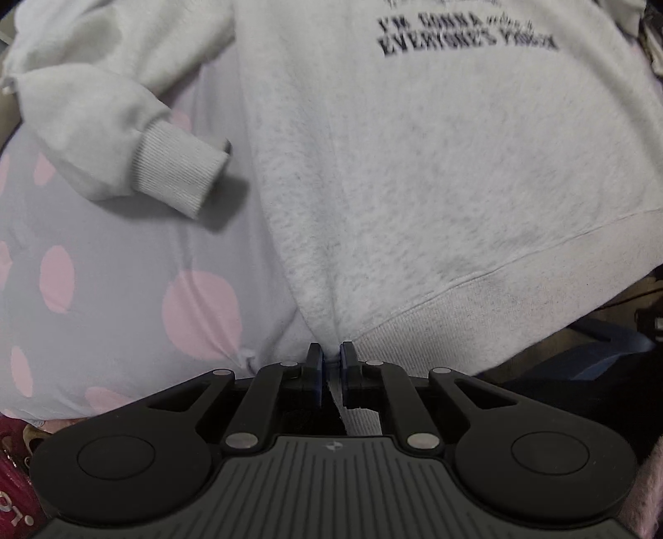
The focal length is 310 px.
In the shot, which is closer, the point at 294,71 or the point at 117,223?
the point at 294,71

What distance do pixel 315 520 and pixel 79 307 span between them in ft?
0.872

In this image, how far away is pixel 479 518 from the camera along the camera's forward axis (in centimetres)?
3.7

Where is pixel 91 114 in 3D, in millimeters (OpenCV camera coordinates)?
(-128, -88, 108)

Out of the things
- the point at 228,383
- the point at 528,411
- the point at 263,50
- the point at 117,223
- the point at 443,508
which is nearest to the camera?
the point at 443,508

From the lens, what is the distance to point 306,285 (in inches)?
5.72

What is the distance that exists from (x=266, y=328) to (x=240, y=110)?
0.485 feet

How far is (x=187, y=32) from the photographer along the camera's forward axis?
0.166 m

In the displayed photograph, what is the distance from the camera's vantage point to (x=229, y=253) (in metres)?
0.187

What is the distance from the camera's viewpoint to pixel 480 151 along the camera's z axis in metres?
0.173

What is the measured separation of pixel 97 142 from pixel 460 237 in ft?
0.676

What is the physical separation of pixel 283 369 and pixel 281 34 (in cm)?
20.6

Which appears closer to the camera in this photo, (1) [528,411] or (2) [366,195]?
(1) [528,411]

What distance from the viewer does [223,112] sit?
18.5 cm

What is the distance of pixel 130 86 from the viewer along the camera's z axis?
0.114m

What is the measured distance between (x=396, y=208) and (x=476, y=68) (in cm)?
13.7

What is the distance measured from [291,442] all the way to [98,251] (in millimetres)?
231

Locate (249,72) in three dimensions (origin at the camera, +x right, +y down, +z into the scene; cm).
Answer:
(-5.4, -13.3, 16.1)

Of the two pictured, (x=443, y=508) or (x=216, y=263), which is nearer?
(x=443, y=508)

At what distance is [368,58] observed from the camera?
17.1cm

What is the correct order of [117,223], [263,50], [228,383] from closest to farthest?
[228,383], [263,50], [117,223]

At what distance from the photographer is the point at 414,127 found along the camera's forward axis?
0.171 meters

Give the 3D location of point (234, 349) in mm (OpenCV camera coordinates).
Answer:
(-65, 44, 191)
